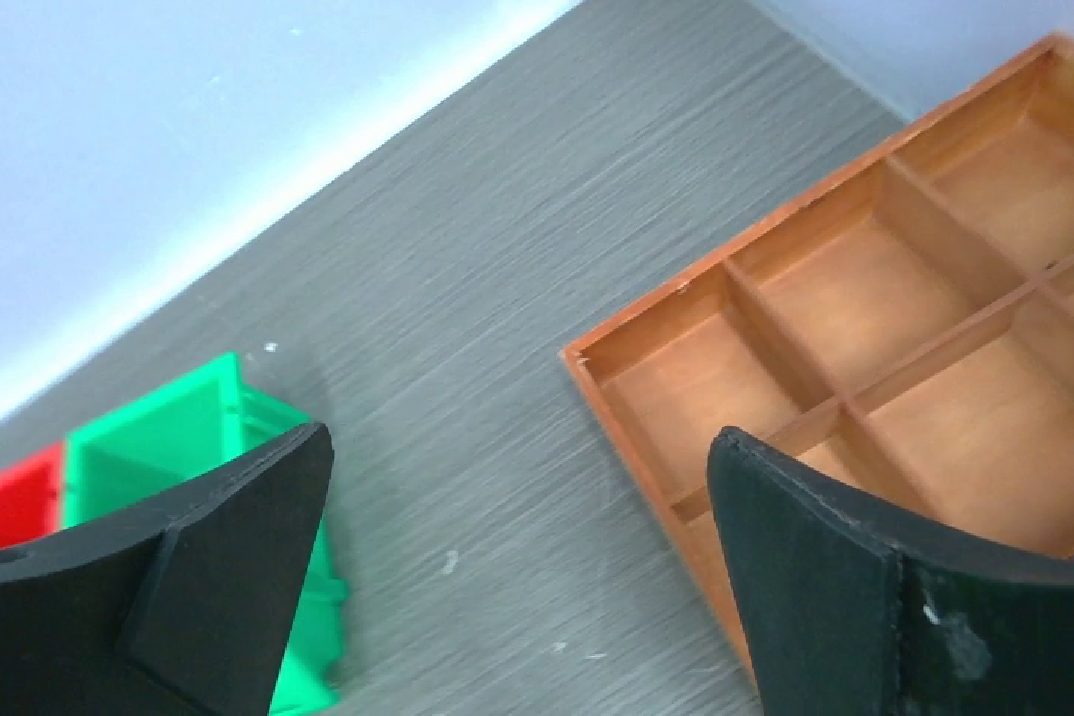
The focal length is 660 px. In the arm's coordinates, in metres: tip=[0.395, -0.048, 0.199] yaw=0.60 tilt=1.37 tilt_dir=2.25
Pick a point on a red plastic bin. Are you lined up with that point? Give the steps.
Red plastic bin: pixel (3, 512)
Spot straight below the gripper: (666, 571)
Error right in the picture ~ -0.395 m
Error up in the picture ~ 0.050 m
Picture right, in the arm's axes = (cos(yaw), sin(yaw)) = (cos(0.60), sin(0.60)) = (0.825, 0.565)
Picture up, in the arm's axes = (-sin(yaw), cos(yaw)) = (-0.565, 0.825)
Move = error right * picture right + error up * picture up = -0.395 * (0.825, 0.565) + 0.050 * (-0.565, 0.825) = (-0.354, -0.182) m
Target = tip + move = (0.395, -0.048) + (-0.354, -0.182) = (0.041, -0.230) m
Distance to move = sqrt((-0.354)**2 + (-0.182)**2) = 0.398 m
Lined up (within 0.02 m)? 0.398 >= 0.02, so no
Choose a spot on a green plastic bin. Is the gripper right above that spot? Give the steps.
Green plastic bin: pixel (203, 420)
Spot straight below the gripper: (666, 571)
Error right in the picture ~ -0.249 m
Error up in the picture ~ 0.091 m
Picture right, in the arm's axes = (cos(yaw), sin(yaw)) = (cos(0.60), sin(0.60)) = (0.825, 0.565)
Picture up, in the arm's axes = (-sin(yaw), cos(yaw)) = (-0.565, 0.825)
Move = error right * picture right + error up * picture up = -0.249 * (0.825, 0.565) + 0.091 * (-0.565, 0.825) = (-0.257, -0.066) m
Target = tip + move = (0.395, -0.048) + (-0.257, -0.066) = (0.138, -0.114) m
Distance to move = sqrt((-0.257)**2 + (-0.066)**2) = 0.265 m
Lined up (within 0.02 m)? 0.265 >= 0.02, so no
